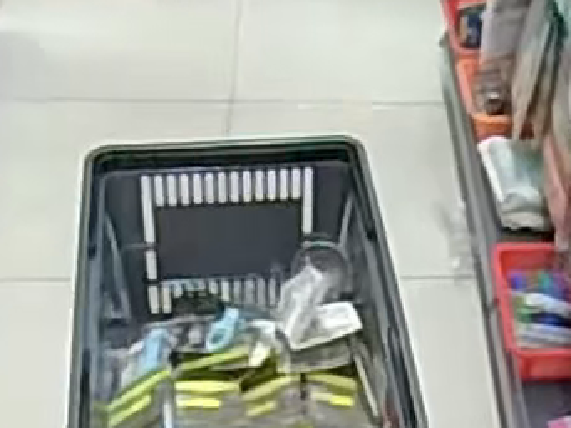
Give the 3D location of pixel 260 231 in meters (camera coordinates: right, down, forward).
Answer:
(-0.030, 0.022, 1.492)

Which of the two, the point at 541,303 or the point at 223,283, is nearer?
the point at 223,283

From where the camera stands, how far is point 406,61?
2.913 m

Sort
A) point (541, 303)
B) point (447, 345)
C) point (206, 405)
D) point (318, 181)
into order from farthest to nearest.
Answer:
1. point (447, 345)
2. point (541, 303)
3. point (318, 181)
4. point (206, 405)

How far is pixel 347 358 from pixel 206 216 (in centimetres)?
31.4

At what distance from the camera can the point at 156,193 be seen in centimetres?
144.8

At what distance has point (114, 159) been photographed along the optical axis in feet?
4.644

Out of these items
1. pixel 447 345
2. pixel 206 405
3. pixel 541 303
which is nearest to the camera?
pixel 206 405

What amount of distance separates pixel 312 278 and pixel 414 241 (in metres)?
1.129

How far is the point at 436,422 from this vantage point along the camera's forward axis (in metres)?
2.199

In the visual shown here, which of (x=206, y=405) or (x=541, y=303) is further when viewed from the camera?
(x=541, y=303)

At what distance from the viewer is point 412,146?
105.79 inches

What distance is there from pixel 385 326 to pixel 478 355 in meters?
1.013

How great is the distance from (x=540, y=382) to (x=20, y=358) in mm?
1022

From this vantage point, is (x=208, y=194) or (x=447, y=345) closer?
(x=208, y=194)

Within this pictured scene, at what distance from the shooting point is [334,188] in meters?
1.452

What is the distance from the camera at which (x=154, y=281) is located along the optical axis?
1489 millimetres

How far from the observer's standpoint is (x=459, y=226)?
7.817ft

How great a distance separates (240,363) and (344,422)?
136 mm

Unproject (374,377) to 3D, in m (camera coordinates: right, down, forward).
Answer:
(0.093, 0.170, 1.232)

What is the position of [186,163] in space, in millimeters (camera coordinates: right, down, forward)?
(-116, -61, 1436)

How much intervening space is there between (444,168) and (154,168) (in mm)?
1242

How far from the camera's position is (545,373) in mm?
1846
